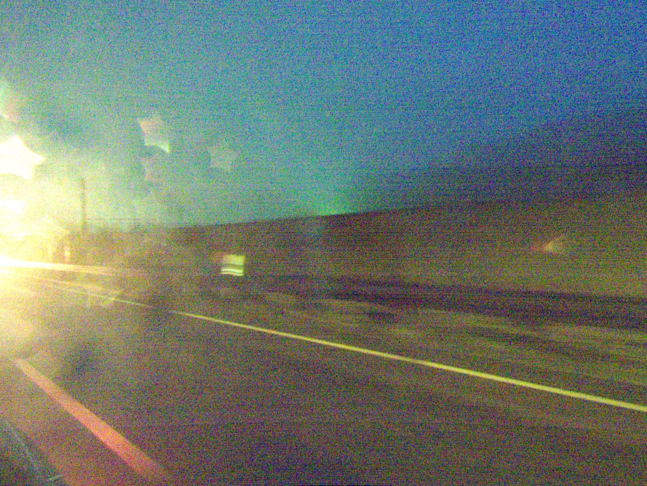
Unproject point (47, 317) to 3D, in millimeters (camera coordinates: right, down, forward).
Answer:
(-6159, 1620, 9326)

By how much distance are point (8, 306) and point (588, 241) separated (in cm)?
1389

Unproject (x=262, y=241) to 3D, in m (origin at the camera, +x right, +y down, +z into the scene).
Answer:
(-1.64, -0.03, 10.98)

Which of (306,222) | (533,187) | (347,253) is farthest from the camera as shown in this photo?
(306,222)

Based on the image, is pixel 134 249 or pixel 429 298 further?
pixel 134 249

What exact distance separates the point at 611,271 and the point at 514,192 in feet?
5.86

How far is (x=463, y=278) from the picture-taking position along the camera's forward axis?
7.00 meters

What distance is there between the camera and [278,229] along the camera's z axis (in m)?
10.5

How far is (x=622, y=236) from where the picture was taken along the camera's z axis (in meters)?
5.41

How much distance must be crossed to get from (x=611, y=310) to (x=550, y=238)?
1.59 meters

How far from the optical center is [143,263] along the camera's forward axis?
54.0 ft

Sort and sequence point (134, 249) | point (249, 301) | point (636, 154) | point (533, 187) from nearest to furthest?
point (636, 154)
point (533, 187)
point (249, 301)
point (134, 249)

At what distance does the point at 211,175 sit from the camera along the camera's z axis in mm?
3359

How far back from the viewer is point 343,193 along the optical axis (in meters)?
8.97

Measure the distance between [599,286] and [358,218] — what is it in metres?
4.51

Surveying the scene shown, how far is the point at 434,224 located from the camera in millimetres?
7367

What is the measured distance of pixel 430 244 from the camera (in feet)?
24.4

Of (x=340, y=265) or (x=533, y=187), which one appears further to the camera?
(x=340, y=265)

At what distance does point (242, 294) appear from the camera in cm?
1162

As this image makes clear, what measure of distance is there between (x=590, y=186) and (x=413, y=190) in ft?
9.70

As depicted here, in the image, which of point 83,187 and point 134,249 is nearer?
point 134,249

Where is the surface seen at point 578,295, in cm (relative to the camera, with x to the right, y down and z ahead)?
(375, 75, 579)

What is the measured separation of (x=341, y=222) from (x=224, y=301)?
12.8 ft
